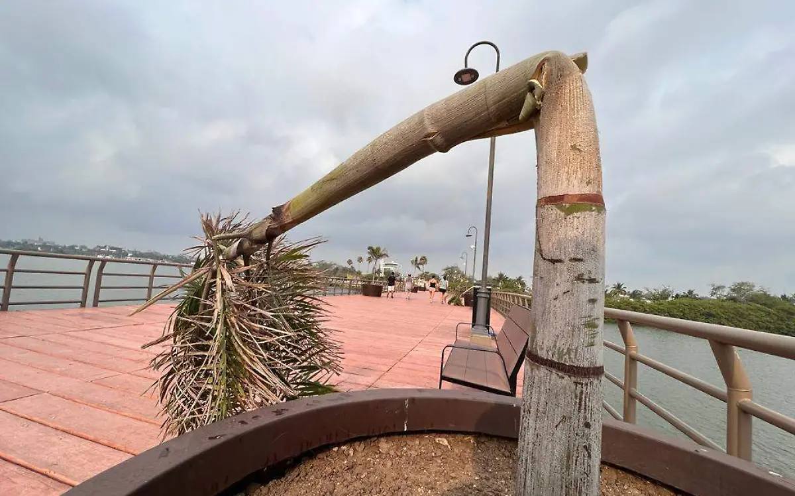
Does the dried palm frond at (243,333) measure wider than 1.2 m across?
=> no
The dried palm frond at (243,333) or the bench backrest: which one is nearer the camera?
=> dried palm frond
